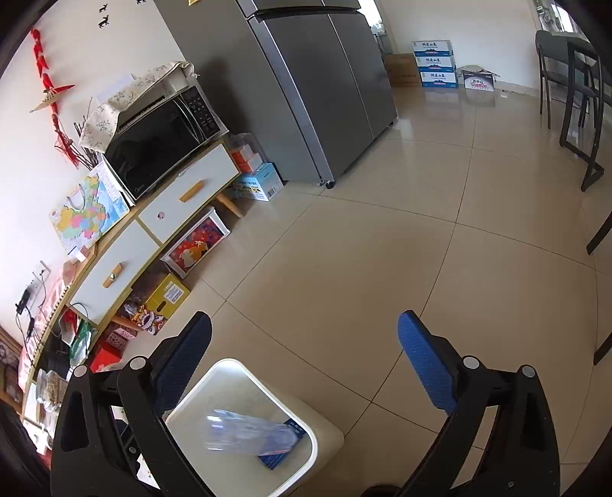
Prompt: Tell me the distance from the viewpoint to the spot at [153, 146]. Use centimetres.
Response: Approx. 66.8 centimetres.

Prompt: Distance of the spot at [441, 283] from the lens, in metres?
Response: Approx. 0.545 metres.

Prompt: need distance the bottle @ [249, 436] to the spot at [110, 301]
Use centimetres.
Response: Approx. 77.5 centimetres.

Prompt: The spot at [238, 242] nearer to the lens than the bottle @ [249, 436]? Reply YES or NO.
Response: NO.

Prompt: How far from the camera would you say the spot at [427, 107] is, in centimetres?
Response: Approx. 137.2 centimetres.

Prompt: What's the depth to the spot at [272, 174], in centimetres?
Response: Approx. 113.3 centimetres.

